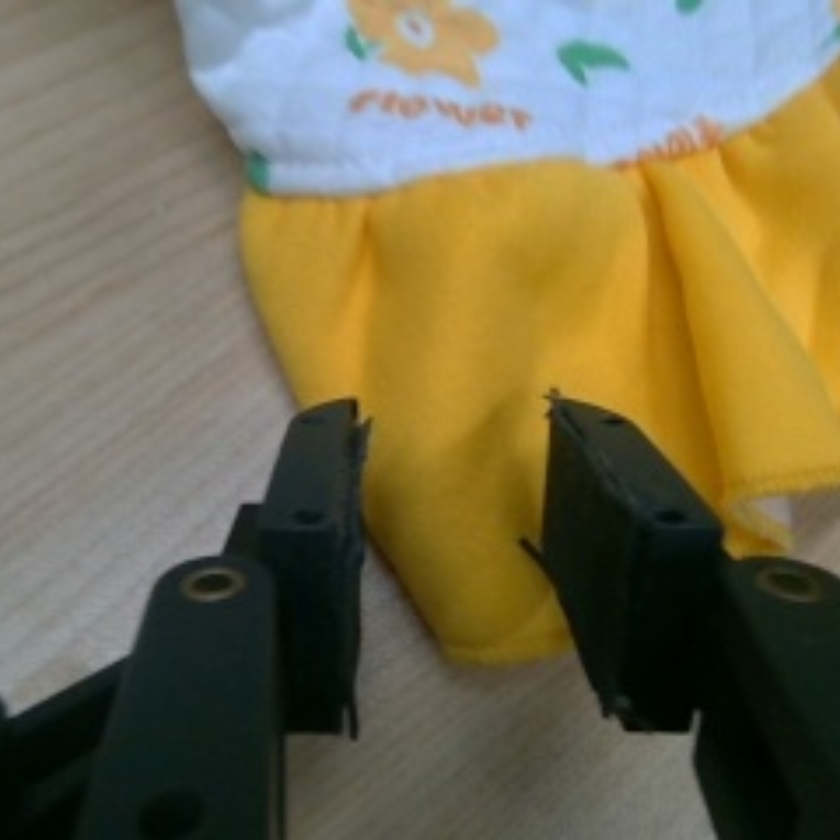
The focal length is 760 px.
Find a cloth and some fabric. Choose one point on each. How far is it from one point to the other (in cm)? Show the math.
Cloth: pixel (820, 292), depth ≈ 13.7 cm
Fabric: pixel (372, 96), depth ≈ 13.3 cm
Offset in the image plane ≈ 8.8 cm
Depth offset = 13.7 − 13.3 = 0.4 cm
Straight-line distance = √(offset in the image plane² + depth offset²) = √(8.8² + 0.4²) = 8.8 cm
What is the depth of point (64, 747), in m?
0.062
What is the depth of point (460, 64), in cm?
14.1
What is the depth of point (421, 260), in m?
0.107
